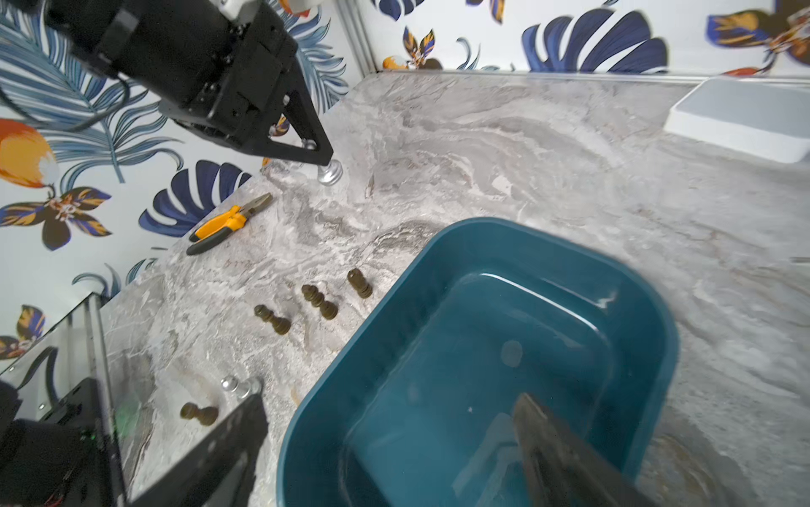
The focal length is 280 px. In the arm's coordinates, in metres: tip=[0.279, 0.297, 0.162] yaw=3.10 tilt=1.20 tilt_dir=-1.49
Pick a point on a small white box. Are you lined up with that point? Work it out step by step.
Small white box: pixel (727, 118)
Where the gripper would land, going straight down: (455, 466)
Gap right in the picture ≈ 0.302 m
Gap up in the picture ≈ 0.249 m
Picture right, in the arm's axes = (cos(yaw), sin(yaw)) = (cos(3.10), sin(3.10)) = (-0.999, 0.042)
Picture up, in the arm's axes = (-sin(yaw), cos(yaw)) = (-0.042, -0.999)
Move = gap right × picture right + gap up × picture up = 0.302 × (-0.999, 0.042) + 0.249 × (-0.042, -0.999) = (-0.312, -0.236) m
Target = tip + move = (0.279, 0.297) + (-0.312, -0.236) = (-0.033, 0.061) m
Distance to move = √((-0.312)² + (-0.236)²) = 0.391 m
Lined up (within 0.02 m)? 0.391 ≥ 0.02, so no
